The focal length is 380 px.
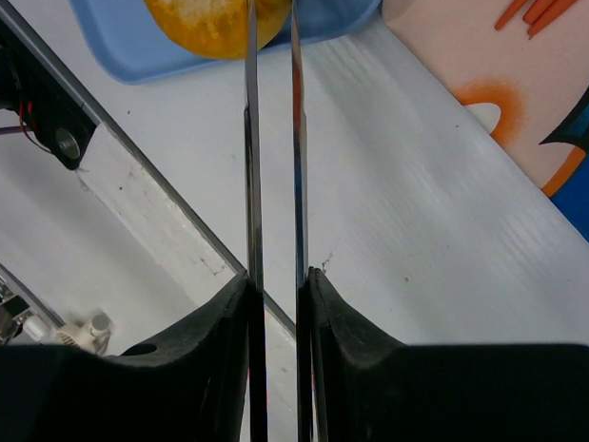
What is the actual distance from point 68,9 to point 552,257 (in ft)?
1.18

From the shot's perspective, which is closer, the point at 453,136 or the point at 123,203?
the point at 453,136

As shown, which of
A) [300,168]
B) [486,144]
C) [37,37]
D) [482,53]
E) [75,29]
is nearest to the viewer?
[482,53]

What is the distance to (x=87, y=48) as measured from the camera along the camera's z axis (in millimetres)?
287

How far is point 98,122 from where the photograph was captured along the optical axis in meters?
0.32

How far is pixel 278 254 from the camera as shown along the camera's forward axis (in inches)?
11.86

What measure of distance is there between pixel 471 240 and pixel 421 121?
76 millimetres

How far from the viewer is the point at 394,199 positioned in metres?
0.23

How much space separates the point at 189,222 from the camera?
12.96 inches

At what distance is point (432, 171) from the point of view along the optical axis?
210 mm

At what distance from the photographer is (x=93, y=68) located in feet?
0.97

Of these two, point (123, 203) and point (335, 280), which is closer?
point (335, 280)

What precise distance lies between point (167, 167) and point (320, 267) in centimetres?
14.9

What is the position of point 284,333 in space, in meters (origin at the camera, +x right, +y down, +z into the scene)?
(-0.010, 0.103, 0.345)

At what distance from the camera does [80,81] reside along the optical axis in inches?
12.23

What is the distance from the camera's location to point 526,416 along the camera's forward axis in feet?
0.10

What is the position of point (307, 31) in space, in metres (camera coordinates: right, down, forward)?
(0.007, -0.099, 0.197)

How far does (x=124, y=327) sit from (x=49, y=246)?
5.97 inches

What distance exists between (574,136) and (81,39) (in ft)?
1.07

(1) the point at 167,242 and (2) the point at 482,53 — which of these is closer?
(2) the point at 482,53

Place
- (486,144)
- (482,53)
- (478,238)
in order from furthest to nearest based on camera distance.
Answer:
(478,238) → (486,144) → (482,53)

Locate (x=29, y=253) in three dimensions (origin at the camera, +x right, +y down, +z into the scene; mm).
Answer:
(-395, 48, 555)

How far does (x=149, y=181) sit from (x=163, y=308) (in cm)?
18.6
